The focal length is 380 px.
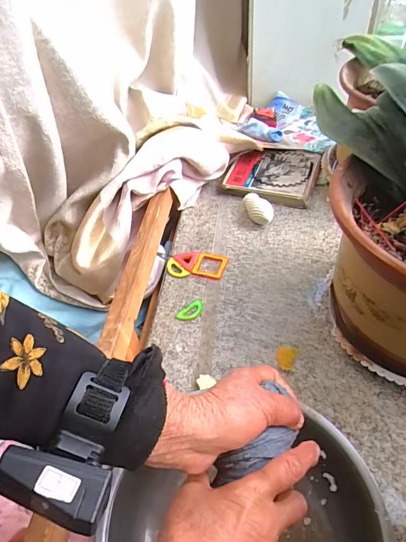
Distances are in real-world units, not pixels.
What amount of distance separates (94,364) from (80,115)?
416mm

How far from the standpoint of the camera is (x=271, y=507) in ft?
0.90

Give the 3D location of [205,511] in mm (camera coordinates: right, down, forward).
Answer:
(2, 167, 267)

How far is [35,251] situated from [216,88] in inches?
29.02

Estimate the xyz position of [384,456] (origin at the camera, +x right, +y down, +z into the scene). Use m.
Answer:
(0.226, 0.231, 0.478)

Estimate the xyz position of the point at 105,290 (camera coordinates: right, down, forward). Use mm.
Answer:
(-180, 36, 712)

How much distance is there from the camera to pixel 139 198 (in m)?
0.71

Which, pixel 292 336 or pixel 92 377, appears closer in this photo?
pixel 92 377

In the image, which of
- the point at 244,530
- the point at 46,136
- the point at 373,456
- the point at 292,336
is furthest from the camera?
the point at 292,336

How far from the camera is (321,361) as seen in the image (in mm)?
572

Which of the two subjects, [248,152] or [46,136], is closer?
[46,136]

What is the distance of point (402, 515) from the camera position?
430 millimetres

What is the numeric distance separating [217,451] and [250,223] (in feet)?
1.84

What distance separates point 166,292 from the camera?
684mm

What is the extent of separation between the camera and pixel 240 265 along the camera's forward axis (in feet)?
2.35

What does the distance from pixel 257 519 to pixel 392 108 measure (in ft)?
1.59

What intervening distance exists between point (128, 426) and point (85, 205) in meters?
0.51

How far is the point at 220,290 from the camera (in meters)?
0.68

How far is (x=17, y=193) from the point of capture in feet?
2.02

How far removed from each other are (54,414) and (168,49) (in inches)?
33.67

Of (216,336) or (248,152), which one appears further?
(248,152)

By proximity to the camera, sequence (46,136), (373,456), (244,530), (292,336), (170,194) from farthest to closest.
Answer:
(170,194)
(292,336)
(46,136)
(373,456)
(244,530)

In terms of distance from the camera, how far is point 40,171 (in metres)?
0.60
